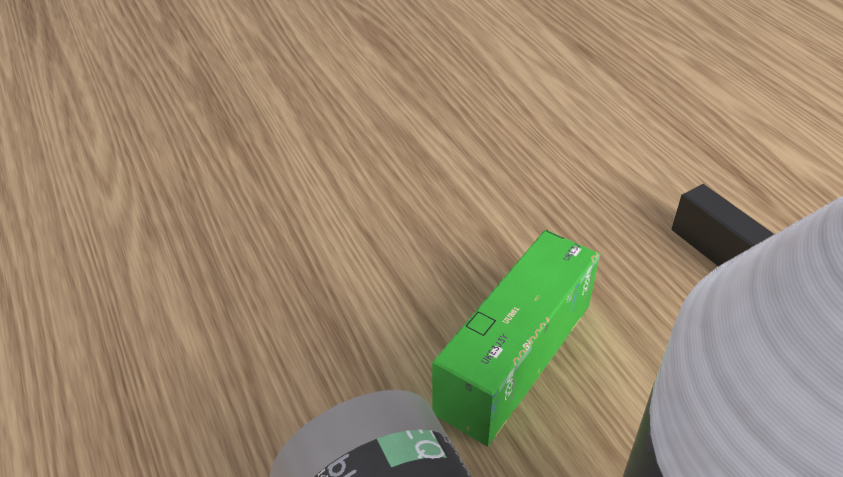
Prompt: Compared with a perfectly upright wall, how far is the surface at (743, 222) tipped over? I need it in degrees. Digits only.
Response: 90

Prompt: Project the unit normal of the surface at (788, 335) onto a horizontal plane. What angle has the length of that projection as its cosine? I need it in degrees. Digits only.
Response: 27

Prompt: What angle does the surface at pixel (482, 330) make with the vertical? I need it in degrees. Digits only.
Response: 90

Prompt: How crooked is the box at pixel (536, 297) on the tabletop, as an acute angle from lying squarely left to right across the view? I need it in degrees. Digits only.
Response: 55

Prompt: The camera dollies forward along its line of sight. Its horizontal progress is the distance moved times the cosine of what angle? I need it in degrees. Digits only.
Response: 45

